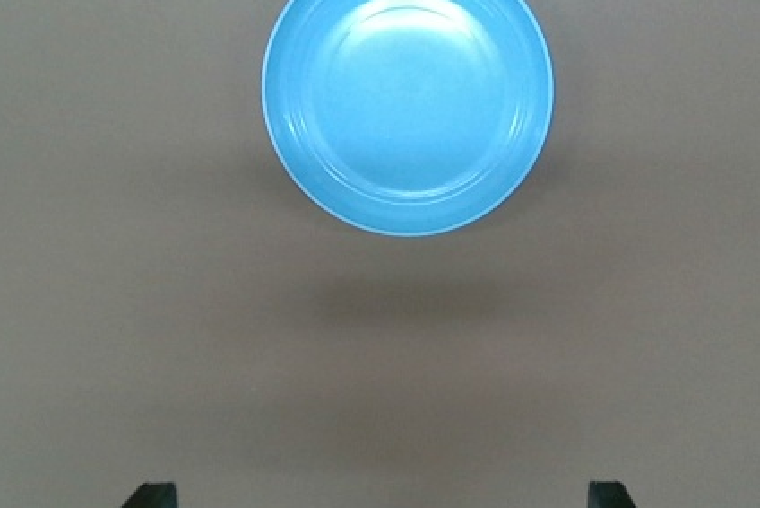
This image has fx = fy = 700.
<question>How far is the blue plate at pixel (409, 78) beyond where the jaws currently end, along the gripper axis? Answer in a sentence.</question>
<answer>Only counting the approach direction, the blue plate at pixel (409, 78) is forward of the fingertip plane by 33.7 cm.</answer>
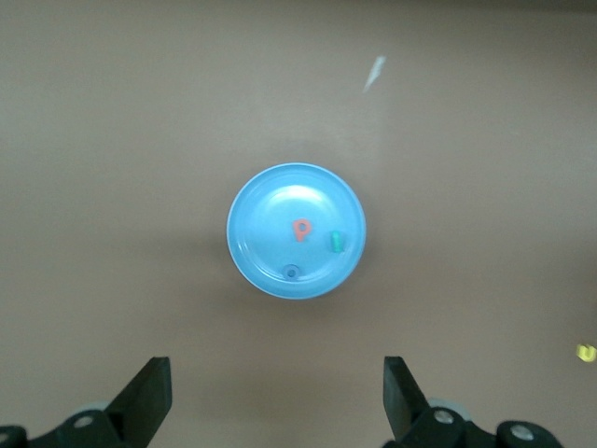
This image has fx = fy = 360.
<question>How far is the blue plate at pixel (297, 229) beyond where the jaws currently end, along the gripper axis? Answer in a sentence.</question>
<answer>Only counting the approach direction, the blue plate at pixel (297, 229) is forward of the fingertip plane by 37.8 cm.</answer>
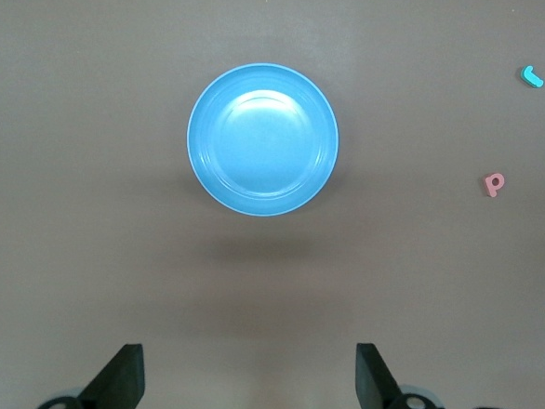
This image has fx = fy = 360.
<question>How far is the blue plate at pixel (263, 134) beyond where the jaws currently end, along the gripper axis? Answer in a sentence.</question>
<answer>Only counting the approach direction, the blue plate at pixel (263, 134) is forward of the fingertip plane by 33.7 cm.</answer>
